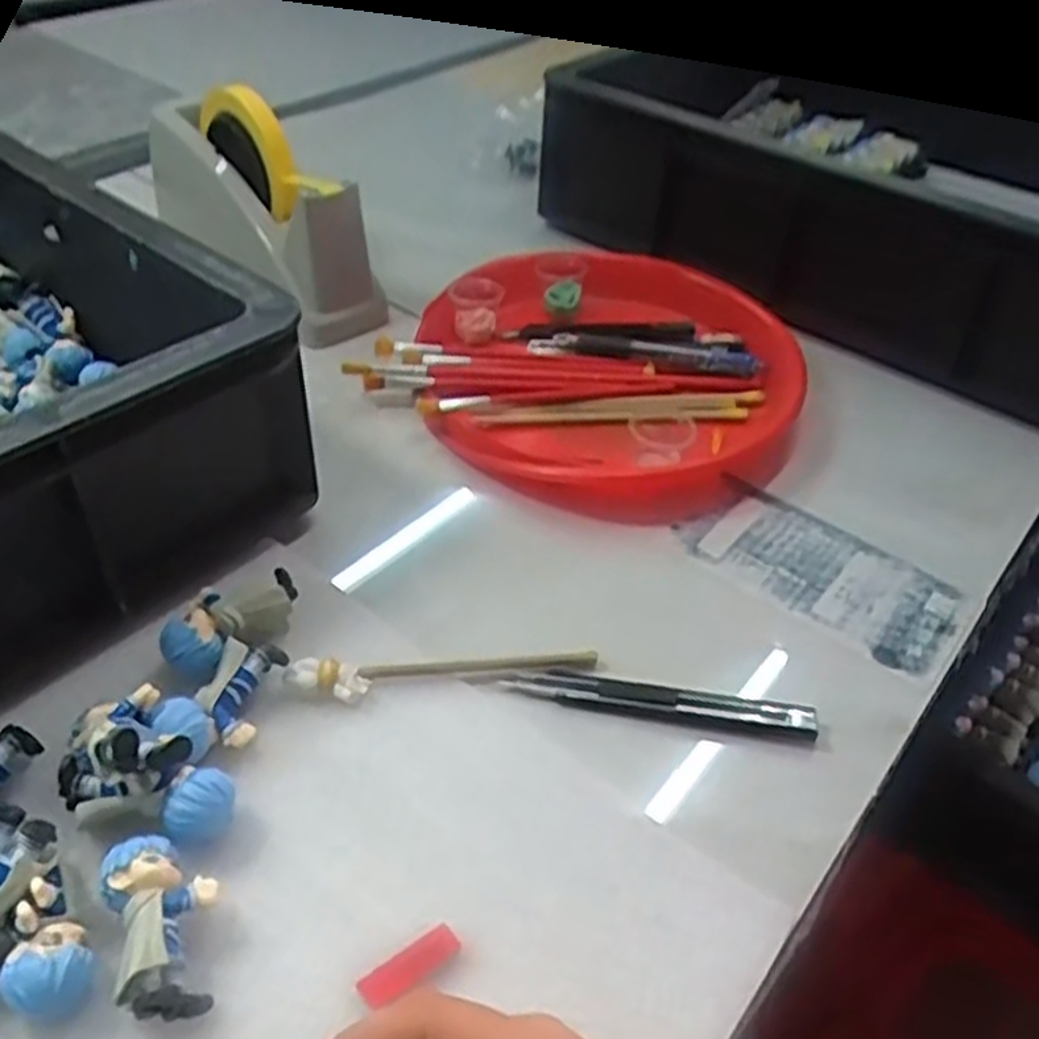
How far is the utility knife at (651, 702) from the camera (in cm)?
41.5
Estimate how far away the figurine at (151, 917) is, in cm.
31.9
